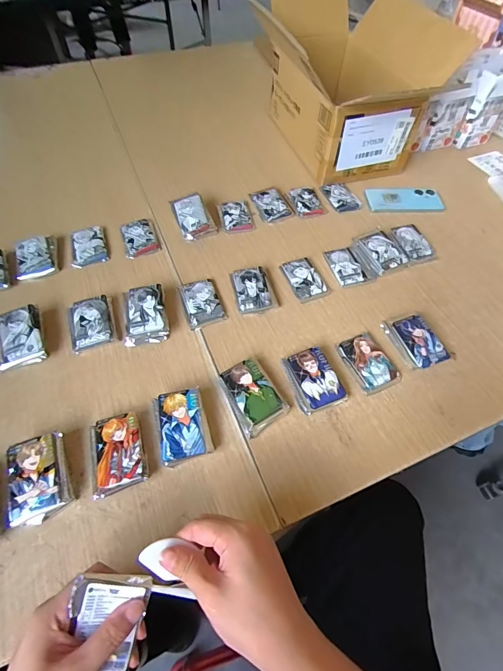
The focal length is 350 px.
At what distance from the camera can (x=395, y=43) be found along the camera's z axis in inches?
30.54

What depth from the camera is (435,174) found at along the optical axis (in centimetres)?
81.8

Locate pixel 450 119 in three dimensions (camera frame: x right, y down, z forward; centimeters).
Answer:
(46.6, -50.6, 81.3)

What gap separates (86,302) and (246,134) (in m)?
0.645

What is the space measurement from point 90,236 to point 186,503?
0.488m

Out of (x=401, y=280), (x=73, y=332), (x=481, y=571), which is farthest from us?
(x=481, y=571)

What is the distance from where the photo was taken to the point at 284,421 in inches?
18.70

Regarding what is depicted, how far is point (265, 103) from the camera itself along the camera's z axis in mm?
992

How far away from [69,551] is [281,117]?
0.961m

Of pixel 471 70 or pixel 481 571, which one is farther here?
pixel 481 571

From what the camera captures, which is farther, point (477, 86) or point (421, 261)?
point (477, 86)

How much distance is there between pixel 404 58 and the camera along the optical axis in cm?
76.8

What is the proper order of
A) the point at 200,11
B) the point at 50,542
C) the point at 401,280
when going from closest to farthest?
the point at 50,542 < the point at 401,280 < the point at 200,11

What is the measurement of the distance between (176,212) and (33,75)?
33.78 inches

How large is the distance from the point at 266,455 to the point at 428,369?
279mm

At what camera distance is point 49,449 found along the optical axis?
0.408m

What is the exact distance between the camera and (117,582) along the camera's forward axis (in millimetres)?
303

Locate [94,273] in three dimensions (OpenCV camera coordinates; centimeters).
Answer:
(-27.1, -10.8, 59.9)

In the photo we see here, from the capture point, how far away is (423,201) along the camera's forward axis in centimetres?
73.6

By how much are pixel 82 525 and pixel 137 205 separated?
577 mm

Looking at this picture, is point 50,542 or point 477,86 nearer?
point 50,542

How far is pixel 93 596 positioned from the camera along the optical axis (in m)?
0.298

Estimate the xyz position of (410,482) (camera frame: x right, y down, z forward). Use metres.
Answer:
(0.484, 0.449, 1.056)
